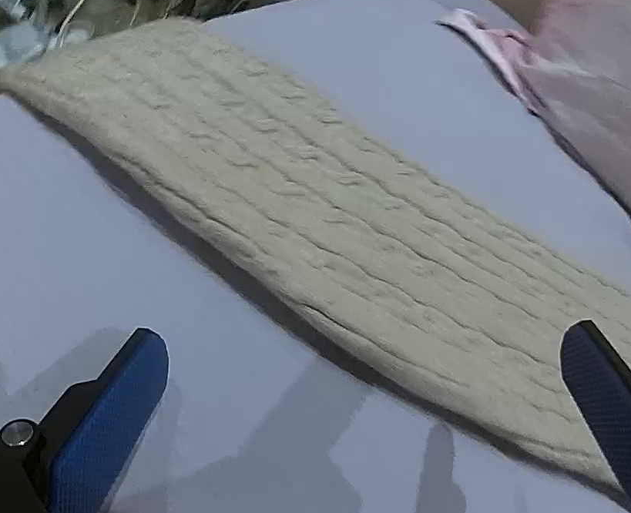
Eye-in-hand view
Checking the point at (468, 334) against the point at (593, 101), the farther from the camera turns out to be the point at (593, 101).
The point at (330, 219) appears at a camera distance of 166 mm.
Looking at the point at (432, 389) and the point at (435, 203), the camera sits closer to the point at (432, 389).
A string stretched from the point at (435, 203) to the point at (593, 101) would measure 180 mm.
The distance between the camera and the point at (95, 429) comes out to 79 mm.
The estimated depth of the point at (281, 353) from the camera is 137 mm.
